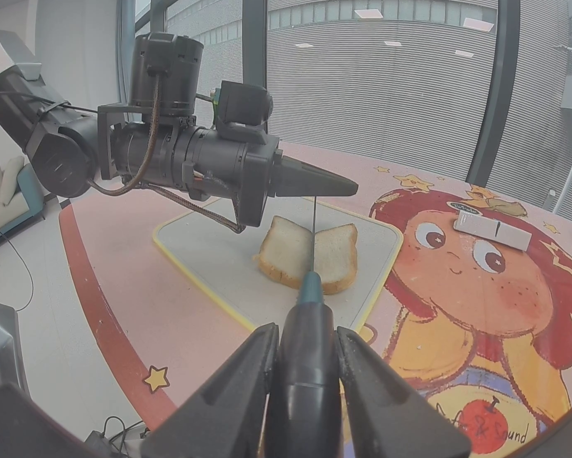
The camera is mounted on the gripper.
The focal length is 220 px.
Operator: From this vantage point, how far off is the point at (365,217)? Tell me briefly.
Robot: 27.5 centimetres from the camera.
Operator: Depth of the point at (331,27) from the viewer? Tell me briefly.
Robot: Roughly 94.6 centimetres.
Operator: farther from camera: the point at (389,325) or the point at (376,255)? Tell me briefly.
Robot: The farther one is the point at (376,255).
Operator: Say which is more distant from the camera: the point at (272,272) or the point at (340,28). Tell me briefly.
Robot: Looks like the point at (340,28).
